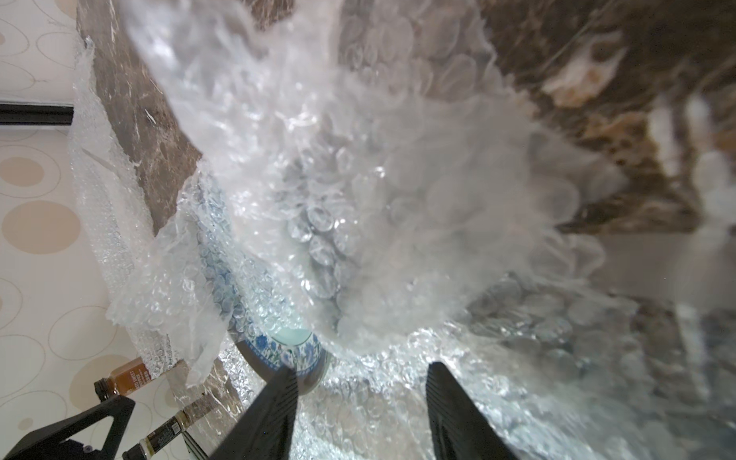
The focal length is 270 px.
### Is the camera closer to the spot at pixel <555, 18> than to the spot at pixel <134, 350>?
yep

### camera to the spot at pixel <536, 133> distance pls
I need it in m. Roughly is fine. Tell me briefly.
0.08 metres from the camera.

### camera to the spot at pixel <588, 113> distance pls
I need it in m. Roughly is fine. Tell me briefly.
Maybe 0.07 metres.

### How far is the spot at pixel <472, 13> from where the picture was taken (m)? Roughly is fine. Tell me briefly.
I'd say 0.08 metres.

